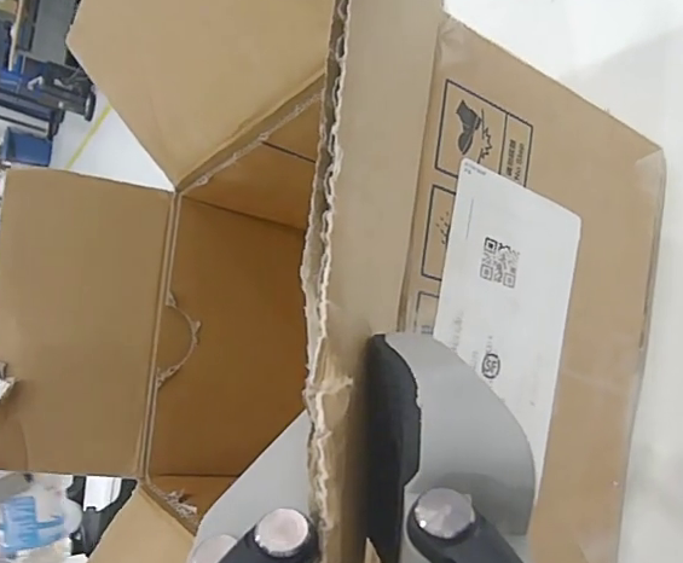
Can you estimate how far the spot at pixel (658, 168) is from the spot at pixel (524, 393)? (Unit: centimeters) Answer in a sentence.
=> The segment joining the spot at pixel (524, 393) and the spot at pixel (658, 168) has a length of 14.6 cm.
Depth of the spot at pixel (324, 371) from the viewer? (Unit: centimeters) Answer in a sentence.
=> Relative to the camera, the spot at pixel (324, 371) sits at a depth of 9.8 cm.
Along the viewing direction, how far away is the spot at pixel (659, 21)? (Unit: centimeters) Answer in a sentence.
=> The range from the camera to the spot at pixel (659, 21) is 31.7 cm.
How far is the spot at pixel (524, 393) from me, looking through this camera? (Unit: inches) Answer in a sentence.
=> Looking through the camera, the spot at pixel (524, 393) is about 8.4 in away.
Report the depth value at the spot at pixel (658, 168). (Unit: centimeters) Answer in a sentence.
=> The camera is separated from the spot at pixel (658, 168) by 28.1 cm.
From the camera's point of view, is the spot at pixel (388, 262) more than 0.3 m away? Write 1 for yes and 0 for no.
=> 0
